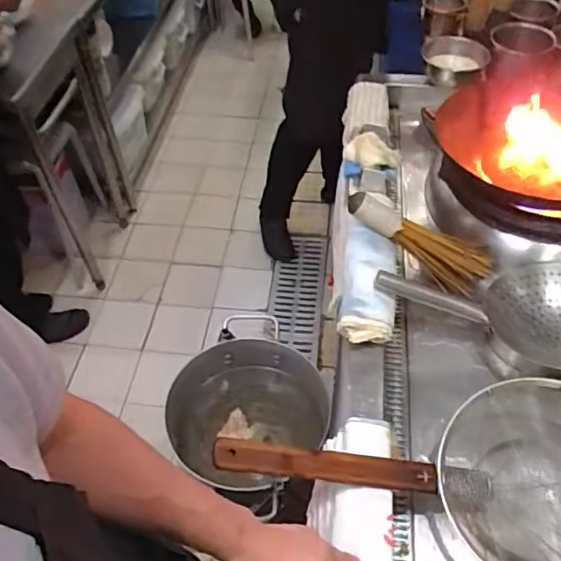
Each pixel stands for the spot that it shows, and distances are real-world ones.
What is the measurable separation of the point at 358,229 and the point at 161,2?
6.113 feet

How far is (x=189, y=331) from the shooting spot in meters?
1.917

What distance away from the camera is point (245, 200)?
2327 millimetres

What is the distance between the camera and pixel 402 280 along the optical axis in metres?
0.947

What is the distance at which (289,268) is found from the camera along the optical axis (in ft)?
6.684

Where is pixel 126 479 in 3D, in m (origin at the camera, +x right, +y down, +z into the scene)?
(-0.145, 0.188, 0.519)

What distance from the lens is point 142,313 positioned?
77.58 inches

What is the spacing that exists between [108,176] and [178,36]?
851 millimetres

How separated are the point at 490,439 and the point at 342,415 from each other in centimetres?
25.1

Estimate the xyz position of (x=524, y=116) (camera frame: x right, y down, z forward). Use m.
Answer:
(0.543, -0.366, 1.224)

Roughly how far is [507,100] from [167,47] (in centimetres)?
162.1

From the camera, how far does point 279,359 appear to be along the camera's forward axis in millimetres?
1158

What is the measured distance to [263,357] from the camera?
3.817ft

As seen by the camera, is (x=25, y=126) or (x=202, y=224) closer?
(x=25, y=126)

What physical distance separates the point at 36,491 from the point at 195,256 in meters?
1.850

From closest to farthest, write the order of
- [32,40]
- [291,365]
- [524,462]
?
1. [524,462]
2. [291,365]
3. [32,40]

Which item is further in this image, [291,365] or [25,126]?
[25,126]

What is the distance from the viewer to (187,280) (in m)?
2.066

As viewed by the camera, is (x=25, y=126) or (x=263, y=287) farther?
(x=263, y=287)

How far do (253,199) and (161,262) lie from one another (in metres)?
0.474

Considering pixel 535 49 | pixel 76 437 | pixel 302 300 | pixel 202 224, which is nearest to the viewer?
pixel 76 437

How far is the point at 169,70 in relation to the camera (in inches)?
96.16

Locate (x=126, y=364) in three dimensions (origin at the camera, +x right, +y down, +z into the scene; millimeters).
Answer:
(-518, 281, 1847)
